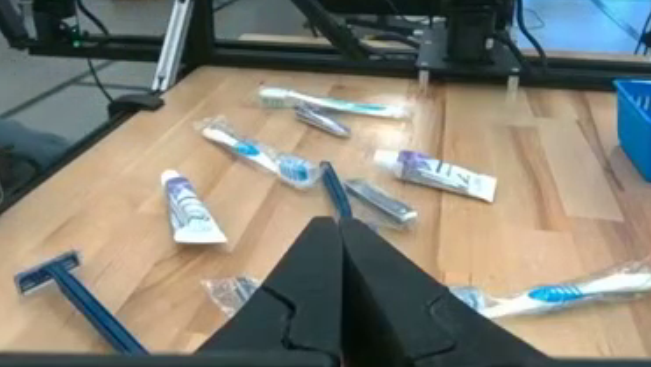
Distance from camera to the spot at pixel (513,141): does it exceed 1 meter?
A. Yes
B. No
B. No
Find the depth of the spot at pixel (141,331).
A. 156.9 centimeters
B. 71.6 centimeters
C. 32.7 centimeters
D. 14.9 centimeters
C. 32.7 centimeters
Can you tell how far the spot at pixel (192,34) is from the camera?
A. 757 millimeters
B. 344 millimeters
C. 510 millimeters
A. 757 millimeters
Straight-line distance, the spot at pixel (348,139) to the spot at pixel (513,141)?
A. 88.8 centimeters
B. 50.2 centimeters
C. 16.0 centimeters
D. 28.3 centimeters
C. 16.0 centimeters
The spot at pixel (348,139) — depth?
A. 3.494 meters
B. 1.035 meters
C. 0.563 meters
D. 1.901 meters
C. 0.563 meters
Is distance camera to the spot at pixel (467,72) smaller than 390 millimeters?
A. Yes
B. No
B. No
